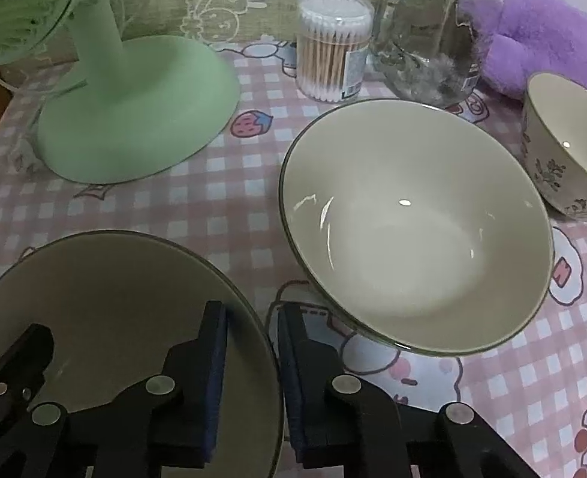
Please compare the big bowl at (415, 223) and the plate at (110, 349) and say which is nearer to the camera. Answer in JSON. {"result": "plate"}
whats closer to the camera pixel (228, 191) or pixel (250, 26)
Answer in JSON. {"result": "pixel (228, 191)"}
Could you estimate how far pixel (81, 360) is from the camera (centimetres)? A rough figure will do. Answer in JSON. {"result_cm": 13}
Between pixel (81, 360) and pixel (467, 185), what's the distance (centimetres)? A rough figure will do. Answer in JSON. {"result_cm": 20}
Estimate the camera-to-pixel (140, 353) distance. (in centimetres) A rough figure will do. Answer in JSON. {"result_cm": 14}
